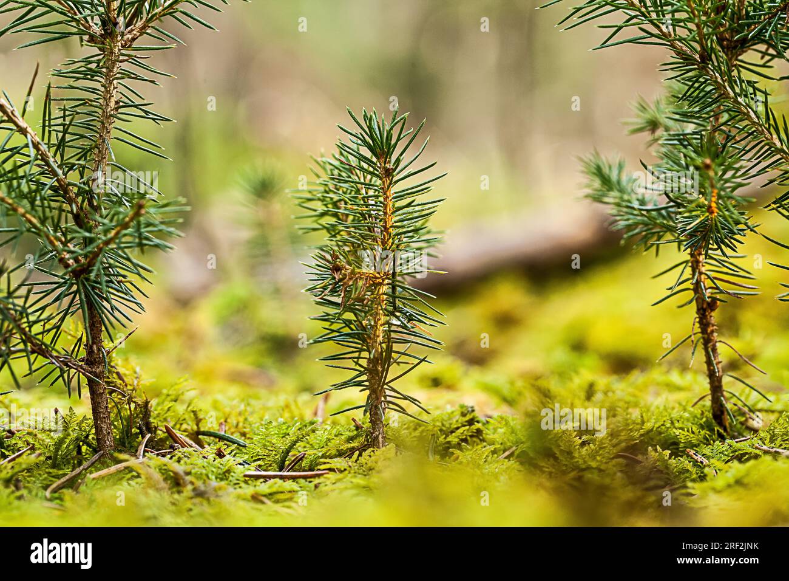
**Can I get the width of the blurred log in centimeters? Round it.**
4

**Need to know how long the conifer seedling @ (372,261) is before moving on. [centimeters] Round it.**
9

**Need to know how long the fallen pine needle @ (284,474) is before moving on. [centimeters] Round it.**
2

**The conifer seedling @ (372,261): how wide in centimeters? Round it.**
3

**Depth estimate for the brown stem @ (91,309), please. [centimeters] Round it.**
18

